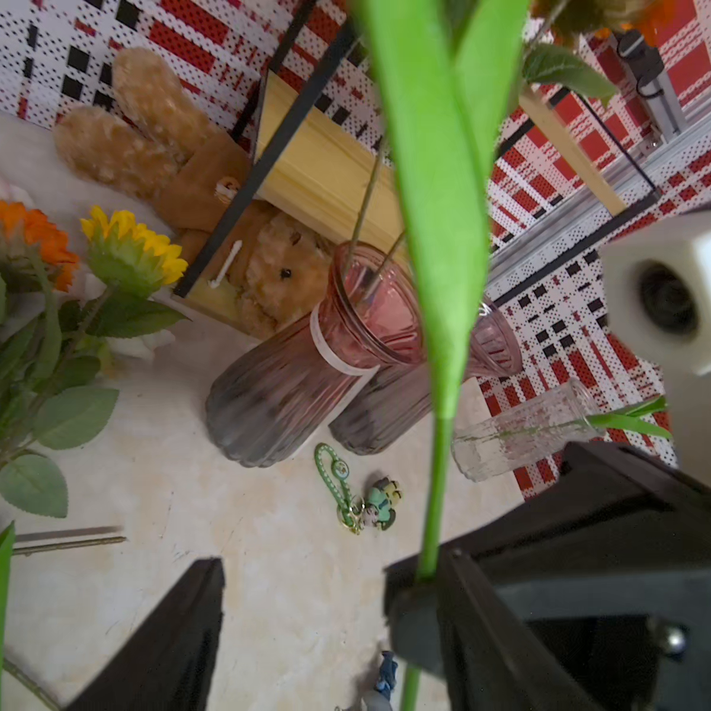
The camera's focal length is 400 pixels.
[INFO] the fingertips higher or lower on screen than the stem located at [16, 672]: higher
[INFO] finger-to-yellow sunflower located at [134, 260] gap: 12.1 in
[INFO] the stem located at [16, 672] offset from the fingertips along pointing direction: 2.6 in
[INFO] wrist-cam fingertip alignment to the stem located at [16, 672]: 7.2 in to the left; 6.8 in down
